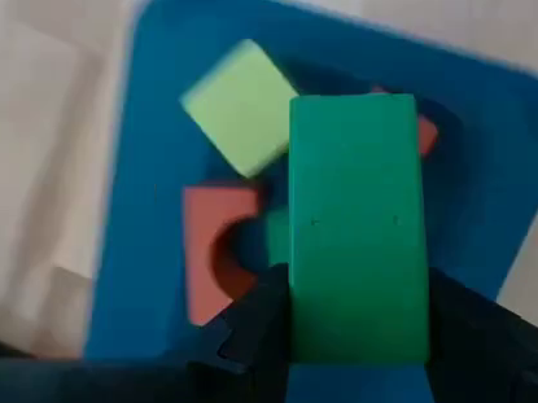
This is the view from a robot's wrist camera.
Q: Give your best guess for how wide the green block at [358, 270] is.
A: 28 mm.
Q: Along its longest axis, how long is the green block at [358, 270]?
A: 57 mm.
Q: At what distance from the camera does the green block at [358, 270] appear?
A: 87 mm.
